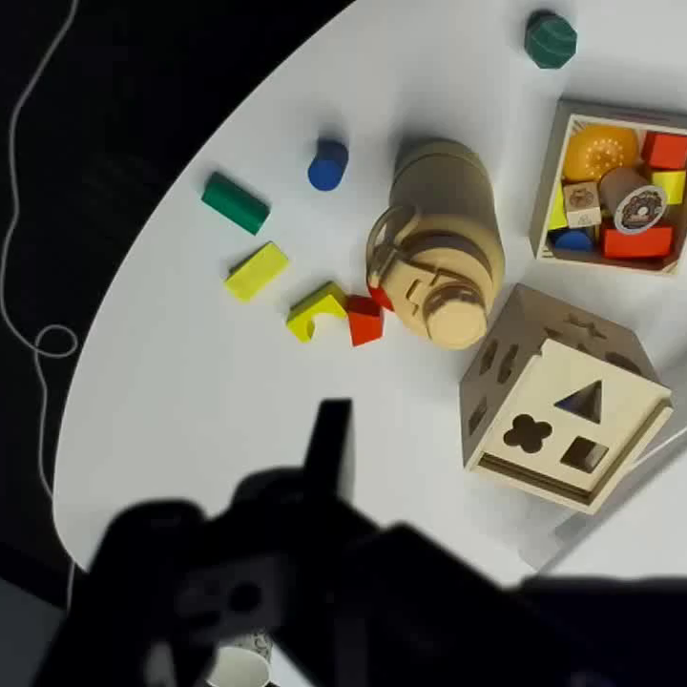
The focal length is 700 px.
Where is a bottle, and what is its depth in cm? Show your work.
Position in the image: (434, 251)
Endpoints: (377, 219), (503, 264)
Size in the image = sqrt((503 - 377)^2 + (264 - 219)^2) = 134 px
Physical size: about 9.4 cm
Distance = focal length * physical size / size in the image = 700 * 9.4 / 134 = 49.1 cm
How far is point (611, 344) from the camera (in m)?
0.679
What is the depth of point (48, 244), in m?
1.555
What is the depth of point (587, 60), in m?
0.604
